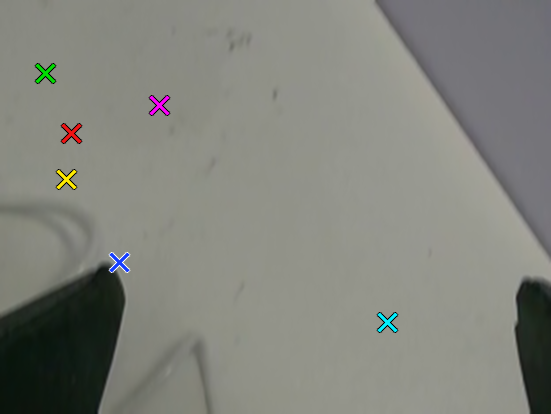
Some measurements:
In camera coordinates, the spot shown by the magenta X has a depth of 461 millimetres.
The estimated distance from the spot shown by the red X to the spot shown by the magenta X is 66 millimetres.
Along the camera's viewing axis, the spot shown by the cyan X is 543 millimetres out.
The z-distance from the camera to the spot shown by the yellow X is 409 millimetres.
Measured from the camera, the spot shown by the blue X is 417 millimetres away.
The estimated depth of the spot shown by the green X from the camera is 417 millimetres.
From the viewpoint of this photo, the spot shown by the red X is 418 millimetres away.
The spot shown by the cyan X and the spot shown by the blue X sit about 228 millimetres from each other.
